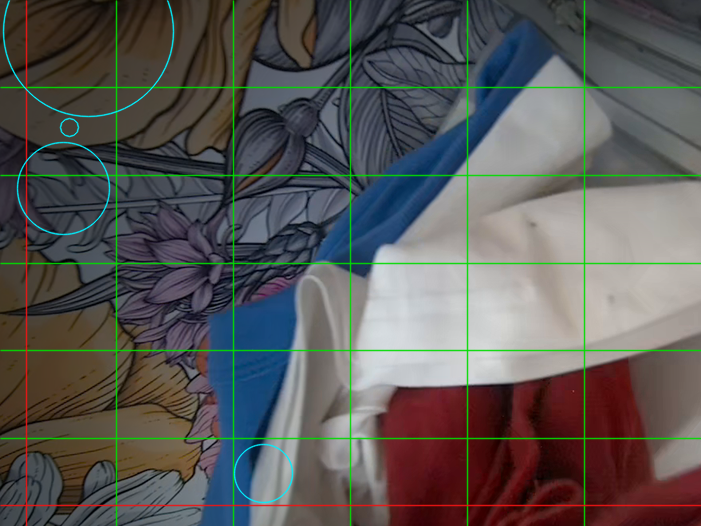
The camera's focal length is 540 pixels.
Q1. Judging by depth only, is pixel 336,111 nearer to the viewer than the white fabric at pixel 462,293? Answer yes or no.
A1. no

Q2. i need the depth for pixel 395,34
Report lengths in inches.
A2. The depth at pixel 395,34 is 12.5 inches.

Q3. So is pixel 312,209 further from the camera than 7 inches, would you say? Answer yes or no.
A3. yes

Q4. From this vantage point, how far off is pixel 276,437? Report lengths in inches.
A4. The photo places pixel 276,437 at a depth of 7.0 inches.

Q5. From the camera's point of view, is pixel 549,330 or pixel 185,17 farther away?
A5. Measured from the camera, the farther of pixel 185,17 and pixel 549,330 is pixel 185,17.

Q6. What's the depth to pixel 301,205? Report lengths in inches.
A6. In this image, the depth of pixel 301,205 is roughly 14.0 inches.

